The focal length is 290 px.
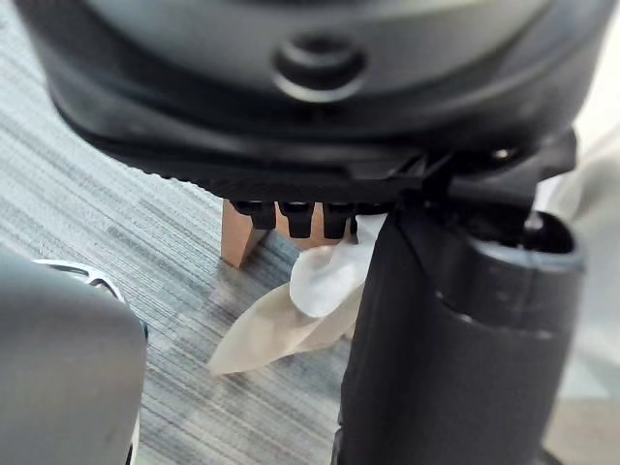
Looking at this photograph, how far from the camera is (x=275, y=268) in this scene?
0.691m

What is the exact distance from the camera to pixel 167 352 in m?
0.594

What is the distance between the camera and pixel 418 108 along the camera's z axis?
50mm

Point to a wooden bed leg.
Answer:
(247, 232)

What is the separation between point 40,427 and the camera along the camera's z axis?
0.293ft

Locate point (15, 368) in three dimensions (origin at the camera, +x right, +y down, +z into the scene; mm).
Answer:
(-61, 24, 56)

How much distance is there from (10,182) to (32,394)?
81.3 cm

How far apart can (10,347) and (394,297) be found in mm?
78

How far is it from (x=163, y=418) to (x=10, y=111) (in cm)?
74.2

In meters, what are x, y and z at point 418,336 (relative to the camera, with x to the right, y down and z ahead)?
(0.019, 0.018, 0.057)

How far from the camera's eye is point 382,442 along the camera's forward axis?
6.5cm

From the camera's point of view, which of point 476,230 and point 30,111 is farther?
point 30,111

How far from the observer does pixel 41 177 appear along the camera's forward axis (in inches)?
24.08

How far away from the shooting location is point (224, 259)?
665 mm

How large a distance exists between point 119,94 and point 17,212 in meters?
0.801

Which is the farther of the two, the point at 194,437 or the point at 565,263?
the point at 194,437

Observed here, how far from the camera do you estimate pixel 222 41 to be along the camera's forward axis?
4.5cm
